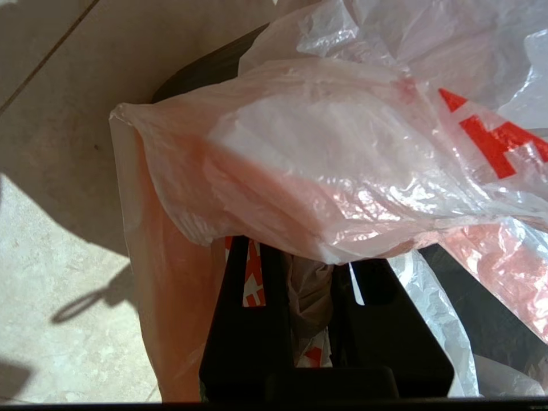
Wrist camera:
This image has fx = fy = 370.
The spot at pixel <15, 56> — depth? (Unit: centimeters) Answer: 29.5 centimeters
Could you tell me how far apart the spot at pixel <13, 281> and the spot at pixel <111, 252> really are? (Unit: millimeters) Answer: 88 millimeters
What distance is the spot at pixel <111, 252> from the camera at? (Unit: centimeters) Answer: 38.0 centimeters
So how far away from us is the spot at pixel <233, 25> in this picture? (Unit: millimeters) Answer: 401 millimeters
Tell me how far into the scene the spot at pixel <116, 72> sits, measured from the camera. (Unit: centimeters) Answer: 34.4 centimeters
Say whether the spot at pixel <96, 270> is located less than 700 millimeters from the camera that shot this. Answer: yes
